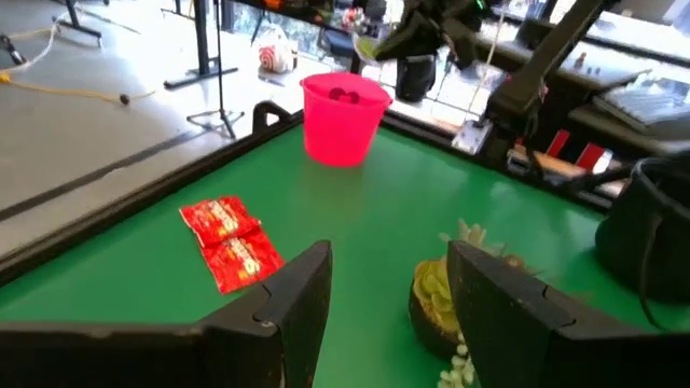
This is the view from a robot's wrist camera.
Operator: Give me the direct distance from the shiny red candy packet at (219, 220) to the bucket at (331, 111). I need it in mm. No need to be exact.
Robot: 225
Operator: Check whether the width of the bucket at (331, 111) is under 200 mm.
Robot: yes
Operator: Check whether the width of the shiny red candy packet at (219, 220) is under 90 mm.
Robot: yes
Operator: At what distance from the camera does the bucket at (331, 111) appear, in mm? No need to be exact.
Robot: 517
